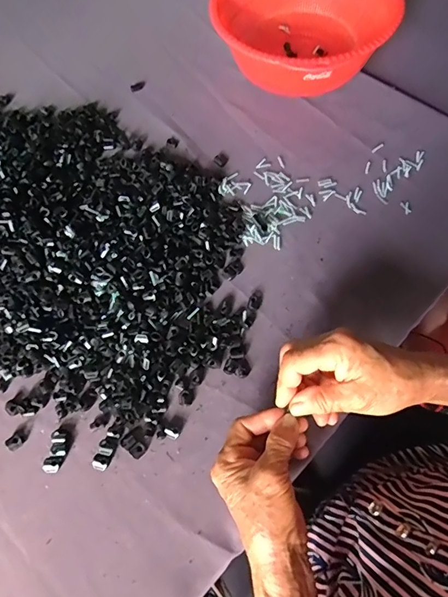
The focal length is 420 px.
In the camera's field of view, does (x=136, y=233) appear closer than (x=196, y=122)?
Yes

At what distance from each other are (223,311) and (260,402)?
0.10 m

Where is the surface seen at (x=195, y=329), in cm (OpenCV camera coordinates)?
(-3.0, 3.3, 43.9)

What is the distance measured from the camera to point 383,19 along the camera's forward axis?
1.840 ft

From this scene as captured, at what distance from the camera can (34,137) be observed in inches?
20.70

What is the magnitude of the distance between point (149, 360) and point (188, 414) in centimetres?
6.5

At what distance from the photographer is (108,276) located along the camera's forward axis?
0.45 meters

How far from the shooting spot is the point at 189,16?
67.2cm

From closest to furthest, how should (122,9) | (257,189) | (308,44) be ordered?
1. (257,189)
2. (308,44)
3. (122,9)

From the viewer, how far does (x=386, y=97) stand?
0.58m

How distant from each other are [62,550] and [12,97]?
585mm

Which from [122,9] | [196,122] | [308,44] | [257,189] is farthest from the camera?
[122,9]

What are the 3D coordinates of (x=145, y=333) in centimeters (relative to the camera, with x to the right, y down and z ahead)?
(-8.0, 3.6, 42.7)

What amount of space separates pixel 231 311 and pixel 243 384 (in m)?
0.08

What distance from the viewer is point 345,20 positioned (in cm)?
60.5

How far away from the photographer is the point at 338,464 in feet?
1.75

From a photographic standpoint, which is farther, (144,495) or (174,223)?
(174,223)

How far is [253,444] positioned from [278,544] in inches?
3.19

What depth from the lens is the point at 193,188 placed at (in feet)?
1.65

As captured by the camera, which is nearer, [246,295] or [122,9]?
[246,295]

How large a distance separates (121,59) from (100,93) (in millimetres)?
83

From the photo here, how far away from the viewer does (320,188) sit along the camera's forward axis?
51.8cm

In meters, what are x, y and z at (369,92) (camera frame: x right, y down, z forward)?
(0.201, -0.285, 0.585)
